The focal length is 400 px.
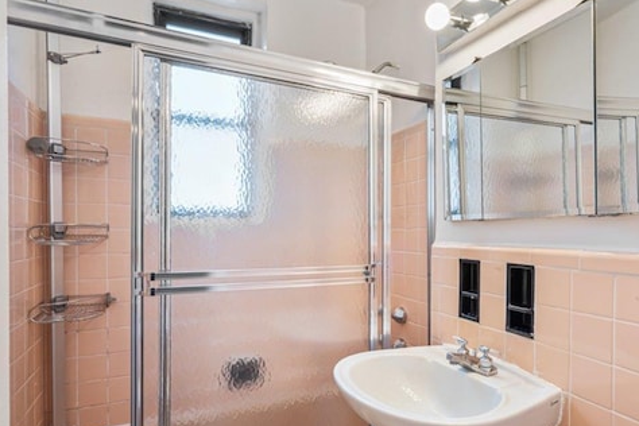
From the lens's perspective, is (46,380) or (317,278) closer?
(317,278)

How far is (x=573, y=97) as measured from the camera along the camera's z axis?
105 centimetres

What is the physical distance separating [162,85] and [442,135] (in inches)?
40.5

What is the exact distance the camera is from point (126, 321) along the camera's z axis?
1930 mm

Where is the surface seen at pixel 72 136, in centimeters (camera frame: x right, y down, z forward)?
(-107, -33, 189)

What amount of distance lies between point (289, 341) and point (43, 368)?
1.12 meters

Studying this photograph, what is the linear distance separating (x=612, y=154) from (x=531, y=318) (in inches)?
20.4

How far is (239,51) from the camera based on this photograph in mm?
1381

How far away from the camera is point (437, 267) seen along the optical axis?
5.19ft

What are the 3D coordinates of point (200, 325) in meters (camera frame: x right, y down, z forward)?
(-0.38, 0.37, 1.32)

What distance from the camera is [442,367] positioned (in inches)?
49.9

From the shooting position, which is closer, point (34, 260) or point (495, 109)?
point (495, 109)

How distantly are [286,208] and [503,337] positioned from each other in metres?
0.87

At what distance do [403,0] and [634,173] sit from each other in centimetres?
153

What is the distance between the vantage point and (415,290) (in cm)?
184

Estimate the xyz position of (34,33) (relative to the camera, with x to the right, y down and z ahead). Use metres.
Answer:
(-1.12, -0.71, 1.74)

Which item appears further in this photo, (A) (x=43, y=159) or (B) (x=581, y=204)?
(A) (x=43, y=159)

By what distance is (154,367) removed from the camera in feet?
4.13

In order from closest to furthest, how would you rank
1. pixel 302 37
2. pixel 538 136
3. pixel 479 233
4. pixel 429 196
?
pixel 538 136 → pixel 479 233 → pixel 429 196 → pixel 302 37

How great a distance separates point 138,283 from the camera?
48.6 inches

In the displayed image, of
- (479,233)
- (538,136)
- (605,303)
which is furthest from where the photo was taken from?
(479,233)

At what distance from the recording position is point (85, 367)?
1872mm

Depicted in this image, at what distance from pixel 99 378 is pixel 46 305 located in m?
0.42
